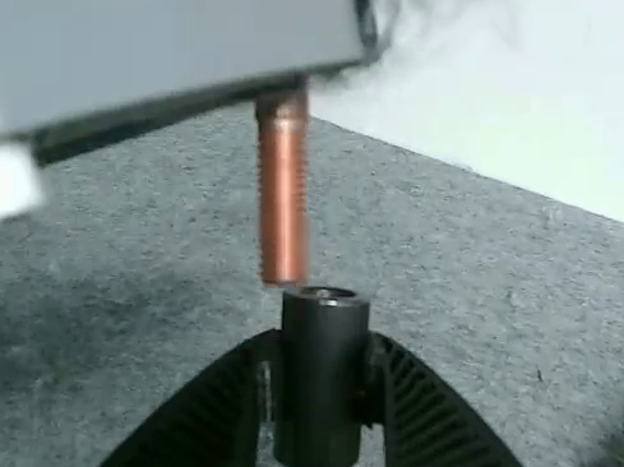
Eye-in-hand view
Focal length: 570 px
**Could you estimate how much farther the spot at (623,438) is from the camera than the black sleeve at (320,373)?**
Approximately 5.5 inches.

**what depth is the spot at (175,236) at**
I'd say 14.5 inches.

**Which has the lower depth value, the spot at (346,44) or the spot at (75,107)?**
That's the spot at (75,107).

